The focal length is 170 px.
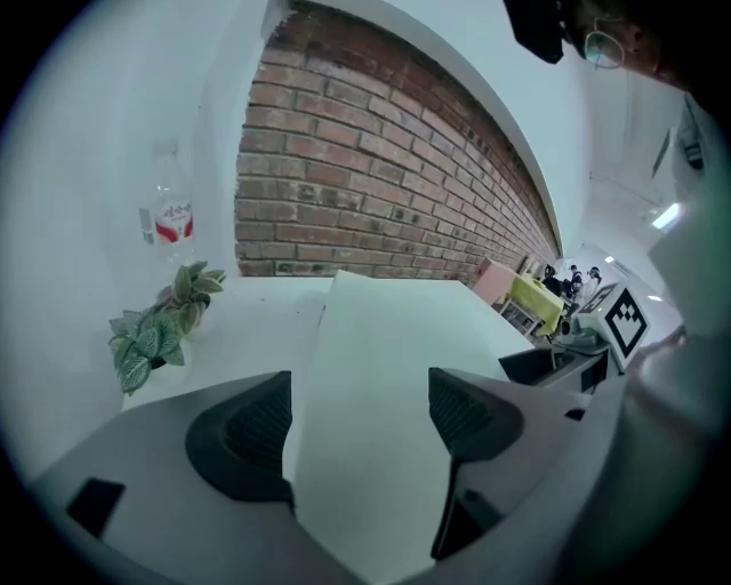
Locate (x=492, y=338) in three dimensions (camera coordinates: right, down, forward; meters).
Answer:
(0.294, 0.113, 0.338)

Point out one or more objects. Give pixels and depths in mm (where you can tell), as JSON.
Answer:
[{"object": "brick wall", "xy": [376, 195], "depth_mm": 508}, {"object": "folder", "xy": [367, 389], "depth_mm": 117}, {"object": "clear bottle", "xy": [170, 217]}, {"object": "table", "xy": [251, 319], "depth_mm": 214}, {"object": "plant", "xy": [155, 331]}]

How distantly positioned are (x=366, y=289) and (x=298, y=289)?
0.16 metres

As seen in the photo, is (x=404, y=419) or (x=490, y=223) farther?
(x=490, y=223)

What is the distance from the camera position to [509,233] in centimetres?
101.5

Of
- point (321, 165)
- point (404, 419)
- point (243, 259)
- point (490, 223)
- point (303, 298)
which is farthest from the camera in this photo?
point (490, 223)

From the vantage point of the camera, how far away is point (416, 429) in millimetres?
128

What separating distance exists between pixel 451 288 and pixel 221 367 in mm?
587

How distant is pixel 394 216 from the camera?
1.899 feet

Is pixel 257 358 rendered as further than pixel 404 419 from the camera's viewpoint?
Yes

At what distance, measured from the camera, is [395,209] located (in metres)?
0.56

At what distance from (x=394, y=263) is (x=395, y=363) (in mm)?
608

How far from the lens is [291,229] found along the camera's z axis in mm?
461

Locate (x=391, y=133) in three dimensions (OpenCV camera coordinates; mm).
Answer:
(76, -468, 403)

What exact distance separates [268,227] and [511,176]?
122.6cm

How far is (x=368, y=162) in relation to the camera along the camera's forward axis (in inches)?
17.17

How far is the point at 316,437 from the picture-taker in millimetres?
100

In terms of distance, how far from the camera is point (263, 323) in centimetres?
21.4
